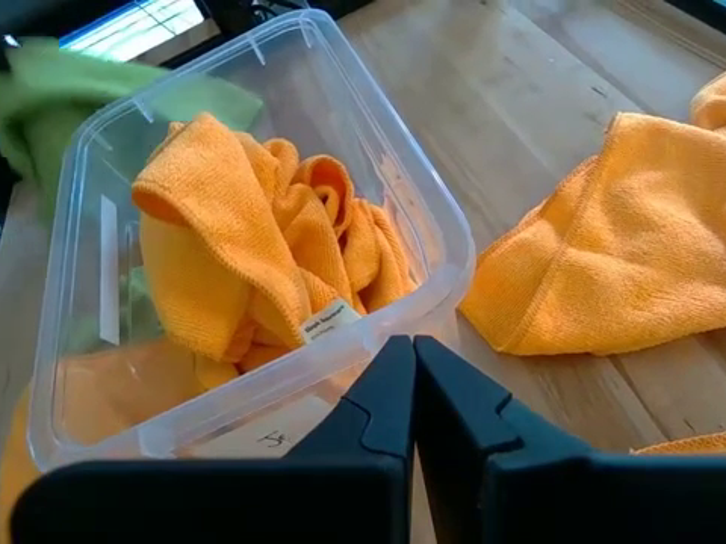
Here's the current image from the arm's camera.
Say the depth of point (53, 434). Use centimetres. 18.6 centimetres
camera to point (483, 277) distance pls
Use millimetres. 315 millimetres
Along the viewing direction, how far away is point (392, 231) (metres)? 0.321 metres
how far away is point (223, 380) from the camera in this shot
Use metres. 0.268 metres
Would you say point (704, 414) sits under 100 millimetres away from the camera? No
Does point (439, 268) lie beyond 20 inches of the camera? No
